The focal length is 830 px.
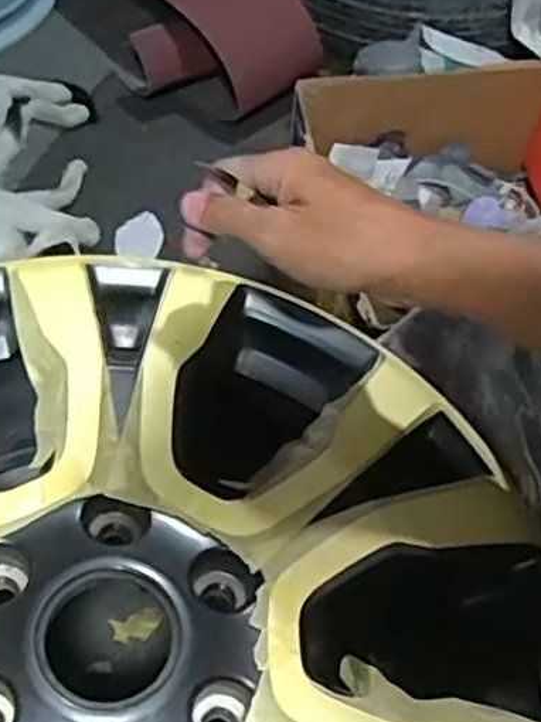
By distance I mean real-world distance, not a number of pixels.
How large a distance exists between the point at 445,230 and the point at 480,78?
70.8 centimetres

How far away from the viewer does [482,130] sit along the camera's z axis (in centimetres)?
109.4

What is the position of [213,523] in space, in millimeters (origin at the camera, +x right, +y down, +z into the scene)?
(-32, 92, 460)

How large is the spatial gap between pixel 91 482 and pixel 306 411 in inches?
6.33

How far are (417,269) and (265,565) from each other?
17.7 cm

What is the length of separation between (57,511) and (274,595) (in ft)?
0.414

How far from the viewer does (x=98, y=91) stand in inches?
47.82

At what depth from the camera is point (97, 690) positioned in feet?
2.450

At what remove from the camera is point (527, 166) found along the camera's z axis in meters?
1.122

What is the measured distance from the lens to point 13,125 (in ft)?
3.780

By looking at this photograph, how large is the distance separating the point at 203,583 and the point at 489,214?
667mm

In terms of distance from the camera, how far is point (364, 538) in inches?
17.57

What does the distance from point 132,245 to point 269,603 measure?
70.3 cm

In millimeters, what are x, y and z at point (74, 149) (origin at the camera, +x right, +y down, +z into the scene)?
(-269, -286, 1154)

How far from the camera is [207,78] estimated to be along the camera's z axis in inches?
48.78

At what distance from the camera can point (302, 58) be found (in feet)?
4.213

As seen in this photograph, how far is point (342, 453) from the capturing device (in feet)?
1.545

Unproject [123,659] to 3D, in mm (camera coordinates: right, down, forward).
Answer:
(-137, 278, 751)

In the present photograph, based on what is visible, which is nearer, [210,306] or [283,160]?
[283,160]
